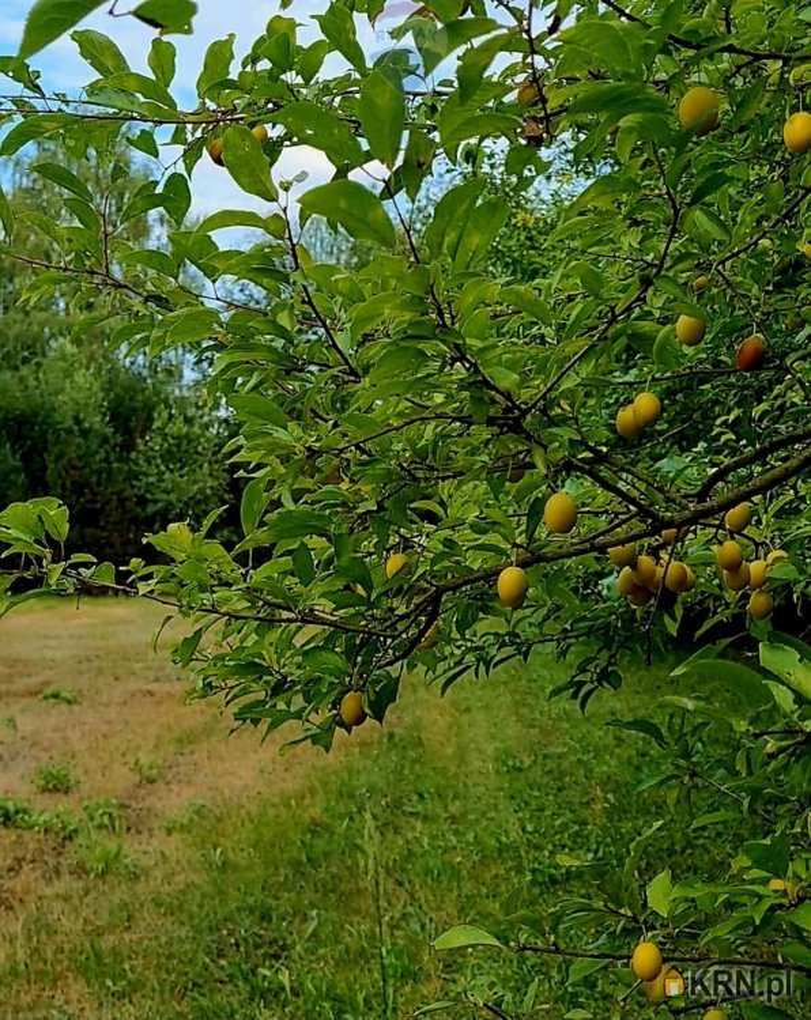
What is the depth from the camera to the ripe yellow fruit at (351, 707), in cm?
102.5
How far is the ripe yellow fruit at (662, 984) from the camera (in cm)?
91.9
